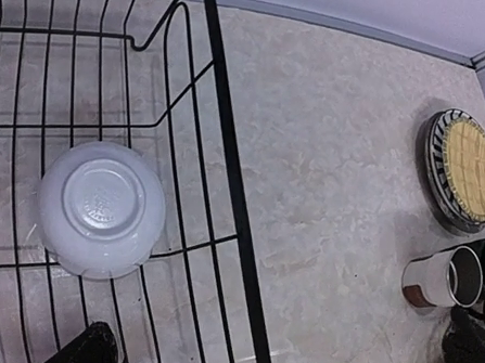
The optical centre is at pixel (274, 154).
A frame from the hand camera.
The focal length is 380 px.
Find the displacement vector from the gripper fingertips to the brown-white cup, in metres, with components along the camera axes, x right, y down, z forward.
(0.191, 0.103, 0.334)

